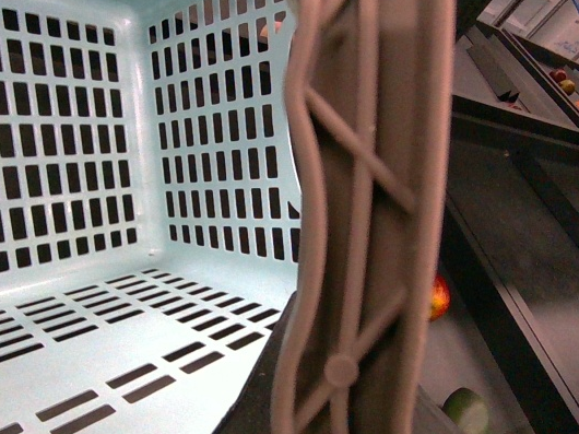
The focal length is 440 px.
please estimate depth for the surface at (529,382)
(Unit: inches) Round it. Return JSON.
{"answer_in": 27}

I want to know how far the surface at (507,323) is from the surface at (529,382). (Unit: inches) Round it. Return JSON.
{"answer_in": 4}

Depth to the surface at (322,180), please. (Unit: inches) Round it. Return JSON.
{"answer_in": 3}

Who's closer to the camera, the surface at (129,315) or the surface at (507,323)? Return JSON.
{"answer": "surface at (129,315)"}

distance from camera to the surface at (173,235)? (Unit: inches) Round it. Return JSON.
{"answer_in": 13}

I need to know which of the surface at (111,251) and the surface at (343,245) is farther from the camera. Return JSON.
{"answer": "surface at (111,251)"}

